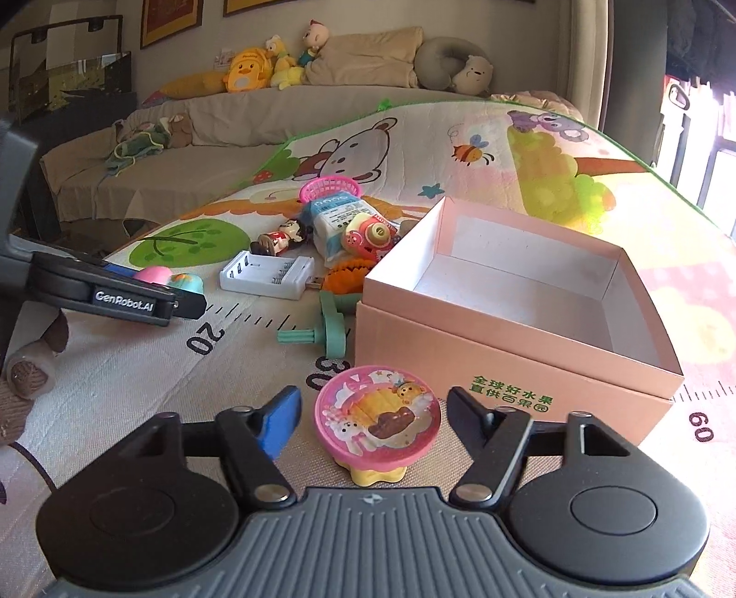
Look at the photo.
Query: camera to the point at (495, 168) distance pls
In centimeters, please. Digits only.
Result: 51.3
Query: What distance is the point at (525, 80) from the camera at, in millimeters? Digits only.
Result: 1046
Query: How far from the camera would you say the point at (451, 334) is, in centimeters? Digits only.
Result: 17.5
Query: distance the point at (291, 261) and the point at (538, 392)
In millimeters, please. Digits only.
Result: 236
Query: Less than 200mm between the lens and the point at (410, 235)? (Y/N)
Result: N
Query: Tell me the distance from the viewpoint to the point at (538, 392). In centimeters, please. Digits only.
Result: 16.9
